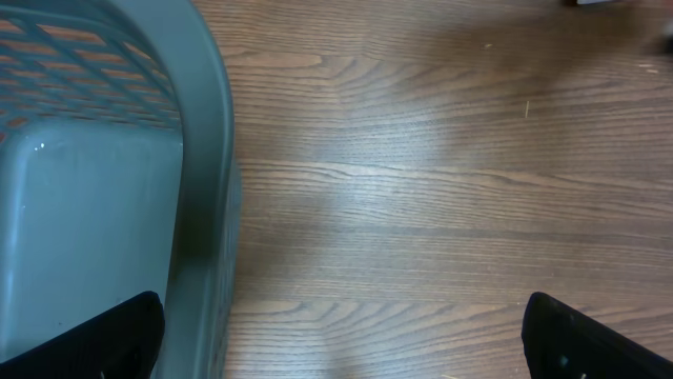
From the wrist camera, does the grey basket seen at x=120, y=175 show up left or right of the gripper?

left

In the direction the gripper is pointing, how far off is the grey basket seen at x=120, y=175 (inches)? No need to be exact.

around 10 in

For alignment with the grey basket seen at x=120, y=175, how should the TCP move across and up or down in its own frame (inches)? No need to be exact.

left 9 in; down 3 in

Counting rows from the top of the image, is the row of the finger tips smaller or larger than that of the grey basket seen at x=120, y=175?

larger

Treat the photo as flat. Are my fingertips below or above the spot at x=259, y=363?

above

